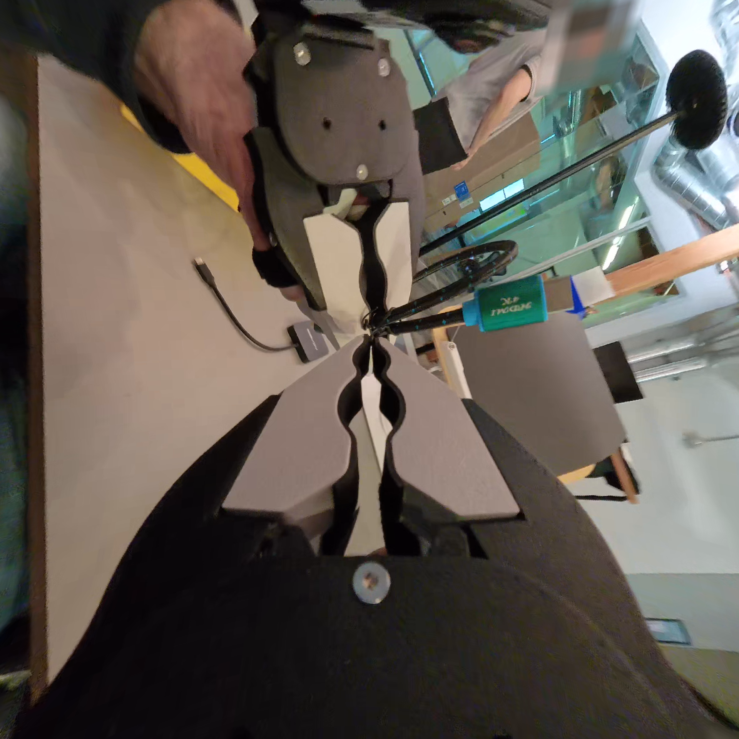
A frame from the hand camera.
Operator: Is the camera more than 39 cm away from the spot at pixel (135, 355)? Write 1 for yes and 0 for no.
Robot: 0
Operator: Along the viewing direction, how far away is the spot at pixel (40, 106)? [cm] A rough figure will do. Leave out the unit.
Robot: 27
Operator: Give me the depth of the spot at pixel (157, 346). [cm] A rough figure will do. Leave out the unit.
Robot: 29
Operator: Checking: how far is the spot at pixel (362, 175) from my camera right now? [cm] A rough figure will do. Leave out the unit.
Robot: 14
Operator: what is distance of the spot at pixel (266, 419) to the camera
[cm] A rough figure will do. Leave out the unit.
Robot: 9
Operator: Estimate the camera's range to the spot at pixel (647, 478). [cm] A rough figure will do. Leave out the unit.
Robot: 366
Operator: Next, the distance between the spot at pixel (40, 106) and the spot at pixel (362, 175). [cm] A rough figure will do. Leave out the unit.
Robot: 35
